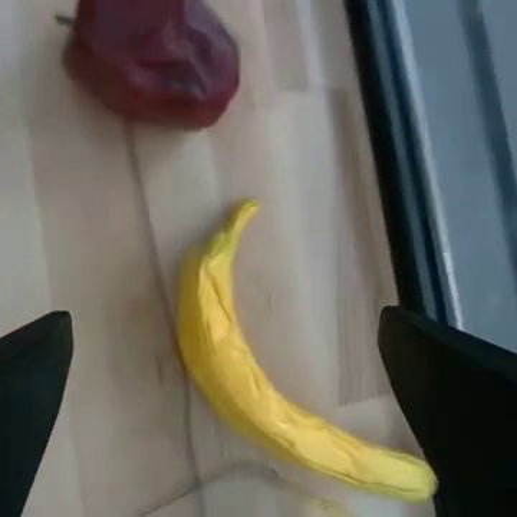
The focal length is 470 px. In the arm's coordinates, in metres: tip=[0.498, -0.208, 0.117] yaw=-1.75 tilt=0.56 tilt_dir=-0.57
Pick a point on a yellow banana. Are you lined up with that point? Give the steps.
Yellow banana: at (250, 385)
Spot straight below the gripper: (157, 332)
Offset right in the image ≈ 0.034 m
Offset up in the image ≈ -0.021 m
Image right, in the arm's axes = (cos(yaw), sin(yaw)) = (cos(-1.75), sin(-1.75)) = (-0.178, -0.984)
Image up, in the arm's axes = (-sin(yaw), cos(yaw)) = (0.984, -0.178)
Move = offset right × image right + offset up × image up = 0.034 × (-0.178, -0.984) + (-0.021) × (0.984, -0.178) = (-0.027, -0.030) m
New position = tip + move = (0.498, -0.208) + (-0.027, -0.030) = (0.471, -0.238) m
Length of the move = √((-0.027)² + (-0.030)²) = 0.040 m
Lined up (within 0.02 m)? 0.040 ≥ 0.02, so no
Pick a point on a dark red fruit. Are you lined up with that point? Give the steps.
Dark red fruit: at (152, 65)
Spot straight below the gripper: (157, 332)
Offset right in the image ≈ -0.011 m
Offset up in the image ≈ 0.103 m
Image right, in the arm's axes = (cos(yaw), sin(yaw)) = (cos(-1.75), sin(-1.75)) = (-0.178, -0.984)
Image up, in the arm's axes = (-sin(yaw), cos(yaw)) = (0.984, -0.178)
Move = offset right × image right + offset up × image up = -0.011 × (-0.178, -0.984) + 0.103 × (0.984, -0.178) = (0.103, -0.008) m
New position = tip + move = (0.498, -0.208) + (0.103, -0.008) = (0.601, -0.216) m
Length of the move = √(0.103² + (-0.008)²) = 0.103 m
Lined up (within 0.02 m)? 0.103 ≥ 0.02, so no
